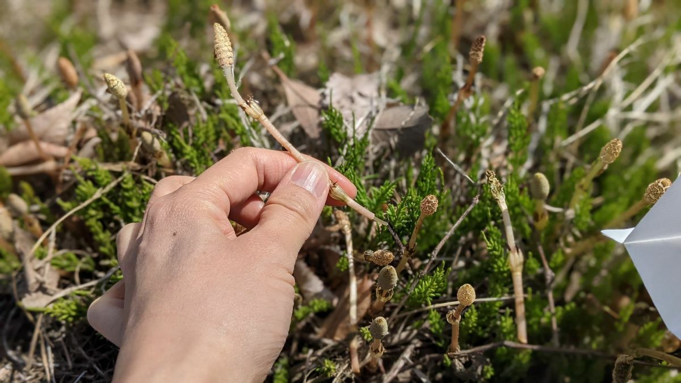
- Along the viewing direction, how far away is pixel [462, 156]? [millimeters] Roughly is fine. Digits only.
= 422
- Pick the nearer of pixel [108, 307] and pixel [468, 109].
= pixel [108, 307]
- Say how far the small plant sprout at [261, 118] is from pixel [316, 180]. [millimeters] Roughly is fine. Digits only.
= 37
